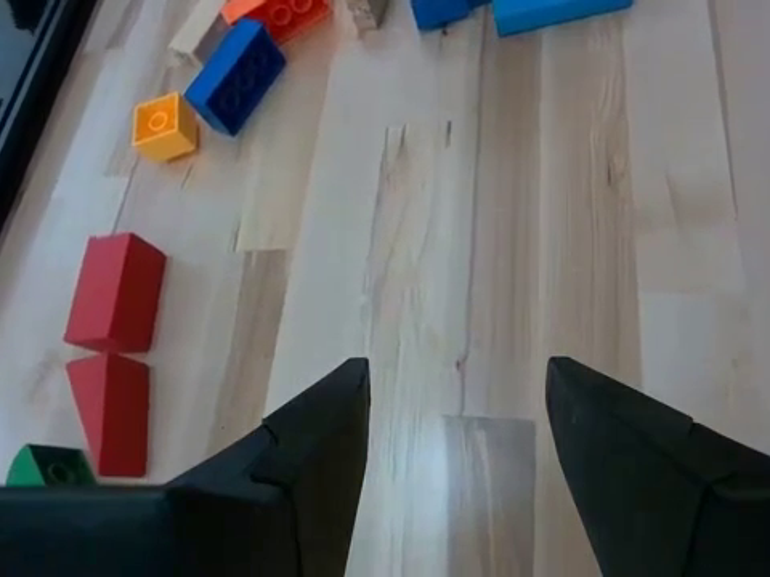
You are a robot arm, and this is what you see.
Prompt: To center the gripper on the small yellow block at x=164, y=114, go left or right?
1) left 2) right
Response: 1)

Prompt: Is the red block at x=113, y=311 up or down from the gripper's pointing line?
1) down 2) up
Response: 1)

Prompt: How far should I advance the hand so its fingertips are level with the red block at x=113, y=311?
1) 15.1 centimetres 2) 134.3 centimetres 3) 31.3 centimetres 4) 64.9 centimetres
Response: 1)

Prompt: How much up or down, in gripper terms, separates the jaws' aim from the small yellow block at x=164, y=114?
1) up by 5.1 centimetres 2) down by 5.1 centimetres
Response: 1)

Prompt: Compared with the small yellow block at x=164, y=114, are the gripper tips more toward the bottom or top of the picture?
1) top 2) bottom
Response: 2)

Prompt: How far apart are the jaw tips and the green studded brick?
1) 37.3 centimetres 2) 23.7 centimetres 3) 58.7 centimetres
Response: 2)

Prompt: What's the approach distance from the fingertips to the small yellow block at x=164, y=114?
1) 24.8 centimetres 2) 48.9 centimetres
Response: 1)

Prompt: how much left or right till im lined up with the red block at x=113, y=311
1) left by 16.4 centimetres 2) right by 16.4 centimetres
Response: 1)

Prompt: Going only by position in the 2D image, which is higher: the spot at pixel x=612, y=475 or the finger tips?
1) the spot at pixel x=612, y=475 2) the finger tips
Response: 2)

